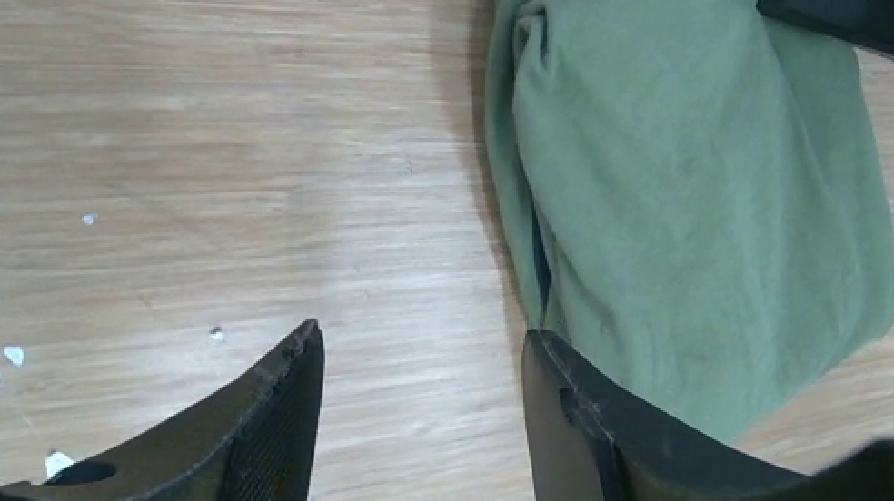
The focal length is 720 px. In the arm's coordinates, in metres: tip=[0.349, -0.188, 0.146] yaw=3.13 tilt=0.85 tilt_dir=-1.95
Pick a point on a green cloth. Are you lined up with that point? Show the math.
Green cloth: at (685, 164)
Spot straight below the gripper: (296, 270)
Error right in the image ≈ 0.157 m
Error up in the image ≈ 0.041 m
Image right, in the arm's axes = (cos(yaw), sin(yaw)) = (cos(3.13), sin(3.13)) = (-1.000, 0.012)
Image up, in the arm's axes = (-sin(yaw), cos(yaw)) = (-0.012, -1.000)
Move = error right * image right + error up * image up = 0.157 * (-1.000, 0.012) + 0.041 * (-0.012, -1.000) = (-0.157, -0.039) m
New position = tip + move = (0.349, -0.188) + (-0.157, -0.039) = (0.192, -0.227) m
Length of the move = sqrt((-0.157)^2 + (-0.039)^2) = 0.162 m
Lined up (within 0.02 m)? 0.162 >= 0.02, so no
